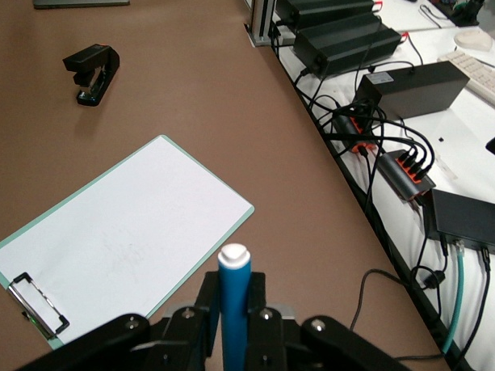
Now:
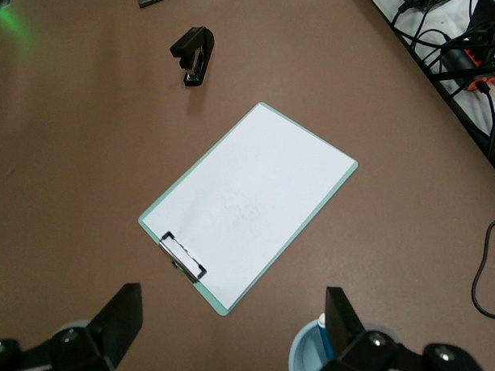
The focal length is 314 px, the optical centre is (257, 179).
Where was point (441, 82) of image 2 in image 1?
[331, 142]
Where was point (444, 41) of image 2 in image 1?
[335, 107]
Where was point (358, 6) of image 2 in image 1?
[266, 61]
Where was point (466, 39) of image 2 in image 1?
[352, 108]
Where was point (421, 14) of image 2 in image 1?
[319, 80]
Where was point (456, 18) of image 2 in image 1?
[345, 90]
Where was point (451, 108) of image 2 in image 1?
[338, 166]
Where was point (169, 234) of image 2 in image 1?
[24, 276]
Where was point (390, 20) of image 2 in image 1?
[293, 80]
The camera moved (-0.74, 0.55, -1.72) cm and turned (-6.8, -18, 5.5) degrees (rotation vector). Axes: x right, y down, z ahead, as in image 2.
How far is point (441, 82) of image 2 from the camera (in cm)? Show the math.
Match in image 1: (331, 142)
Lens distortion: small
With the camera's turn undone = (331, 142) rotated by (6.8, 18, -5.5) degrees = (444, 82)
Disparity in x = 444 − 441 = 3 px, too small to triangulate
Estimated depth ≈ 54.7 cm
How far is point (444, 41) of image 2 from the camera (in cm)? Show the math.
Match in image 1: (335, 107)
Lens distortion: small
With the camera's turn undone = (335, 107) rotated by (6.8, 18, -5.5) degrees = (448, 39)
Disparity in x = 448 − 444 = 4 px, too small to triangulate
Estimated depth ≈ 58.1 cm
